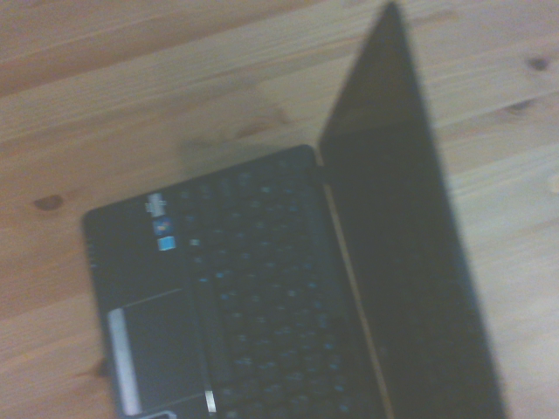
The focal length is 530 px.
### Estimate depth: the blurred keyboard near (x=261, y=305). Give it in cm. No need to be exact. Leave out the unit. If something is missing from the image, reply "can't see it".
41

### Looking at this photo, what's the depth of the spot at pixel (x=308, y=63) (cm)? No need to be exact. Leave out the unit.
47

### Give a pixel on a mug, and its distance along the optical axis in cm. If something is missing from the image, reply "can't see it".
can't see it

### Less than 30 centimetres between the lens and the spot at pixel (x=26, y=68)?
no

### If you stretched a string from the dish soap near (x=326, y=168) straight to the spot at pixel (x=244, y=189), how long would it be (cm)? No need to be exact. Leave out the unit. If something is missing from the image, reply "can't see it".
can't see it

